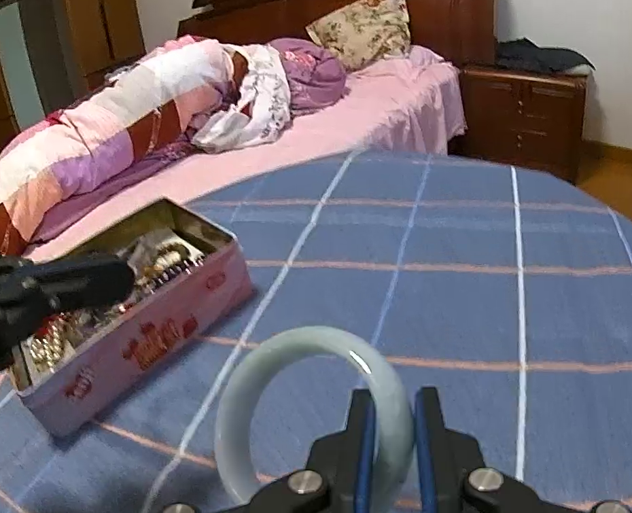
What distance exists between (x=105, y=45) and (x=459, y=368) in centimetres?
335.8

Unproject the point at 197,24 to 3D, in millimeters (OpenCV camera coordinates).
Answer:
(-824, -1500, 2342)

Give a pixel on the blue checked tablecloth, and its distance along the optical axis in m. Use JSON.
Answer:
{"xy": [538, 307], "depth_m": 0.242}

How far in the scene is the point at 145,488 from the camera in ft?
0.642

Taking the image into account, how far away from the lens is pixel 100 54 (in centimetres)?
254.9

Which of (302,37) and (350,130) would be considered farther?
(302,37)

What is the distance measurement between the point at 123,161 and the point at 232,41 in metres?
1.595

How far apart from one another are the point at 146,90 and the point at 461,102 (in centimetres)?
123.7

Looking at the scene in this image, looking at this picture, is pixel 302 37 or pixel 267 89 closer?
pixel 267 89

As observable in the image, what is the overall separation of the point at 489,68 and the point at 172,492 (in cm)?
180.1

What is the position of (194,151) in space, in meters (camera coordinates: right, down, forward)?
(-0.362, -0.306, 1.160)

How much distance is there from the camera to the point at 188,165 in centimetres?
107.0

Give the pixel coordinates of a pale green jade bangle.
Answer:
(266,375)

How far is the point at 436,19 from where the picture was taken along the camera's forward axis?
1.572m

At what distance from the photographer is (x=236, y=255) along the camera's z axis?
302 mm

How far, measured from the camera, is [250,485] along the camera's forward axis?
0.116 metres

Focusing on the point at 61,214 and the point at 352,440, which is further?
the point at 61,214

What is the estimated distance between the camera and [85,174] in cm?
93.7

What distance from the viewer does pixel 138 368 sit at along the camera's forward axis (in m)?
0.267
